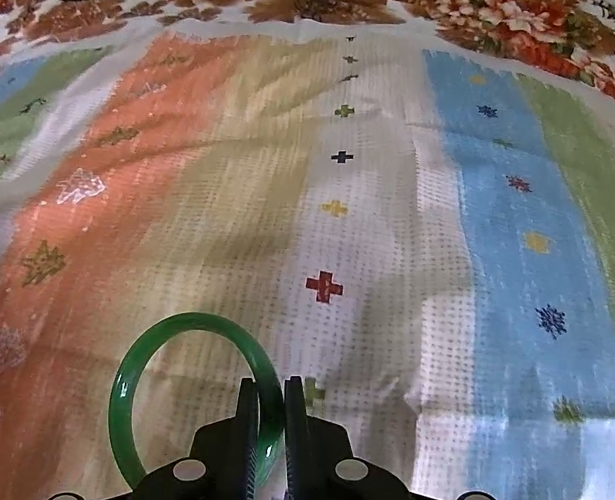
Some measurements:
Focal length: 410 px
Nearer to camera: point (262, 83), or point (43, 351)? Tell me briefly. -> Should be point (43, 351).
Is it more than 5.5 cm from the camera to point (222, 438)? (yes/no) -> Yes
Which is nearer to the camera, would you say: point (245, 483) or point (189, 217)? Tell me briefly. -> point (245, 483)
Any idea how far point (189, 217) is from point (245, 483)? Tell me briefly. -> Best guess: 20.8 cm.
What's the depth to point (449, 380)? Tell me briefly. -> Estimated at 18.9 cm.
